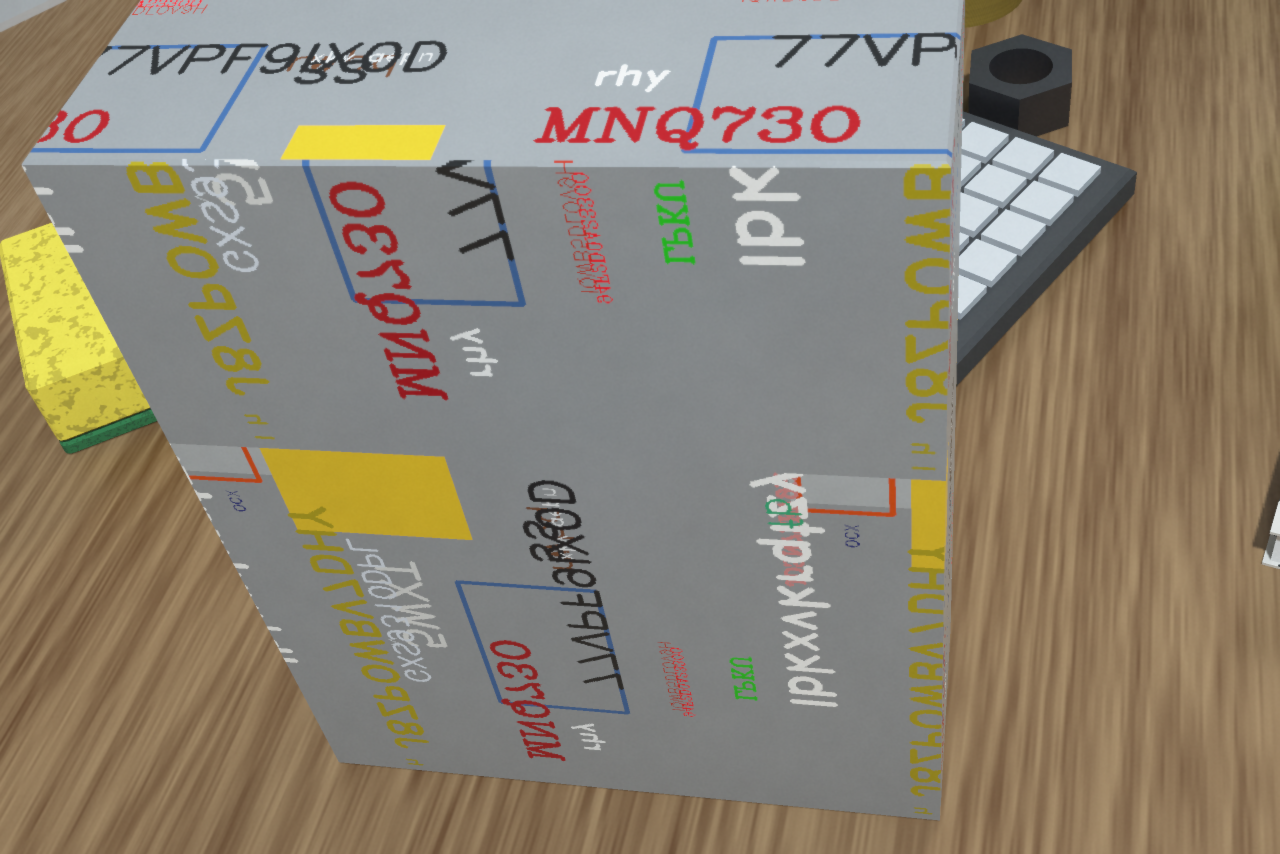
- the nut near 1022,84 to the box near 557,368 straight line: 35 cm
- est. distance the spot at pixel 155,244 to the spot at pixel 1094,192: 36 cm
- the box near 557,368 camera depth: 30 cm
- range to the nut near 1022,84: 58 cm
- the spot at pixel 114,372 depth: 52 cm
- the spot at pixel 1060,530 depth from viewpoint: 46 cm
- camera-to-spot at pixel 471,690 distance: 39 cm
